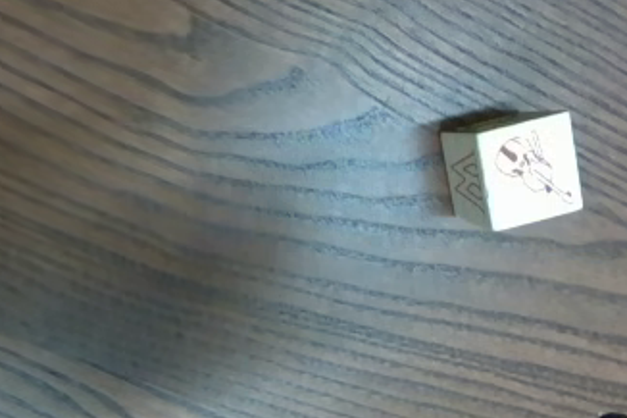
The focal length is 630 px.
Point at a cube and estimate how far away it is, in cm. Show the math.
Position in the image: (510, 156)
Edge pixels: (503, 118), (524, 224)
Apparent span = √((524 − 503)² + (224 − 118)²) = 108 px
Real span ≈ 3.3 cm
Depth = focal length × real span ÷ apparent span = 630 × 3.3 ÷ 108 = 19.2 cm
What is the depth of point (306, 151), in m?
0.21
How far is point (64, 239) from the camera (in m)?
0.21
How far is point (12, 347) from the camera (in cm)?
21.2
